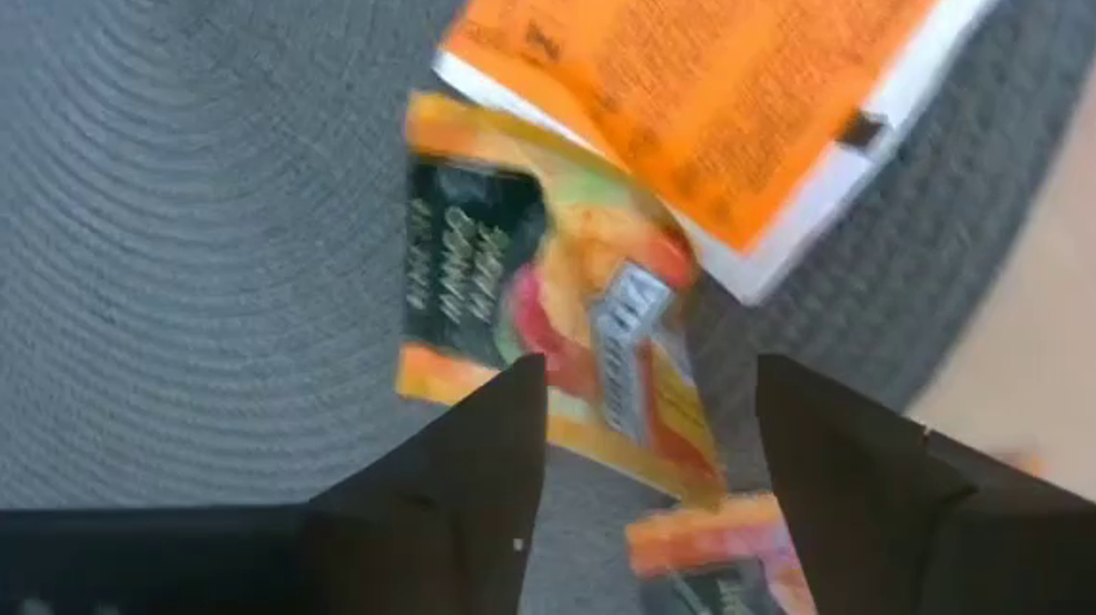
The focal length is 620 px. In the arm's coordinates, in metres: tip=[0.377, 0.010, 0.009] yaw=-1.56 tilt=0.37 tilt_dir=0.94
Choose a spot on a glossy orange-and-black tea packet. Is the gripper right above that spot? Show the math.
Glossy orange-and-black tea packet: at (539, 318)
Where the gripper would land: (658, 379)
Error right in the image ≈ -0.026 m
Error up in the image ≈ 0.008 m
Image right, in the arm's axes = (cos(yaw), sin(yaw)) = (cos(-1.56), sin(-1.56)) = (0.011, -1.000)
Image up, in the arm's axes = (-sin(yaw), cos(yaw)) = (1.000, 0.011)
Move = error right × image right + error up × image up = -0.026 × (0.011, -1.000) + 0.008 × (1.000, 0.011) = (0.008, 0.026) m
Goal = tip + move = (0.377, 0.010) + (0.008, 0.026) = (0.385, 0.036) m
Length of the move = √(0.008² + 0.026²) = 0.027 m
Lined up (within 0.02 m)? 0.027 ≥ 0.02, so no
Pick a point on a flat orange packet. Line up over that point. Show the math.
Flat orange packet: at (730, 62)
Where the gripper would land: (658, 379)
Error right in the image ≈ 0.010 m
Error up in the image ≈ 0.056 m
Image right, in the arm's axes = (cos(yaw), sin(yaw)) = (cos(-1.56), sin(-1.56)) = (0.011, -1.000)
Image up, in the arm's axes = (-sin(yaw), cos(yaw)) = (1.000, 0.011)
Move = error right × image right + error up × image up = 0.010 × (0.011, -1.000) + 0.056 × (1.000, 0.011) = (0.056, -0.009) m
Goal = tip + move = (0.377, 0.010) + (0.056, -0.009) = (0.433, 0.001) m
Length of the move = √(0.056² + (-0.009)²) = 0.057 m
Lined up already (within 0.02 m)? 0.057 ≥ 0.02, so no
